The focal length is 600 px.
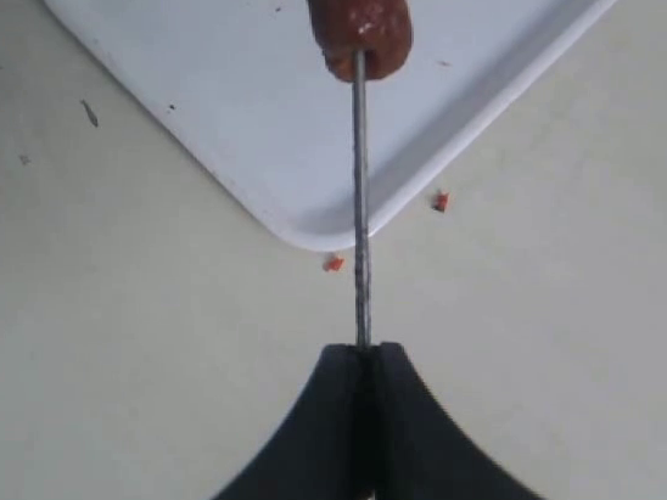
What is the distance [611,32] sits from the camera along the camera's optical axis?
0.26m

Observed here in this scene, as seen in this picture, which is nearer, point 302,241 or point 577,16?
point 302,241

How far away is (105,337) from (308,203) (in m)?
0.09

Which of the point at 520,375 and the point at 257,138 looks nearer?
the point at 520,375

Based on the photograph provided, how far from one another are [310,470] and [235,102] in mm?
204

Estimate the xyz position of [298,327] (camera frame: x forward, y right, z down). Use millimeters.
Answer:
(235, -13, 30)

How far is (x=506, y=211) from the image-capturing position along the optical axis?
0.800ft

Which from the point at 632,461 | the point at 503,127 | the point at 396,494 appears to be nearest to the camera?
the point at 396,494

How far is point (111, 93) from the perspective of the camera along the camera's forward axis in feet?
0.85

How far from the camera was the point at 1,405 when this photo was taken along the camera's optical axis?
23.1 centimetres

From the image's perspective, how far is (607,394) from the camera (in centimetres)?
22.7

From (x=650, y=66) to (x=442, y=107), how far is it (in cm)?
9.4

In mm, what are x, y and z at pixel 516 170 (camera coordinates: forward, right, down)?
(247, 77, -33)

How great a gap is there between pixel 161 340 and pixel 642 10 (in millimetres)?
251

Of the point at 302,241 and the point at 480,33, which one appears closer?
the point at 302,241

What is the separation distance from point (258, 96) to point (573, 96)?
136 mm

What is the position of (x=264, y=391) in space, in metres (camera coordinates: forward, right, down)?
(0.230, -0.026, 0.053)

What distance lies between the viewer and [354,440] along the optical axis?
94 mm

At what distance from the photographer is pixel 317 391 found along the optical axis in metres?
0.10

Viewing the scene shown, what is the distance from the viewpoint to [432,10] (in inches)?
10.36

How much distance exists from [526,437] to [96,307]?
17.0 centimetres

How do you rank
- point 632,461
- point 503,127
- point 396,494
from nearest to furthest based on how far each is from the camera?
1. point 396,494
2. point 632,461
3. point 503,127

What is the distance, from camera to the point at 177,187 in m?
0.25
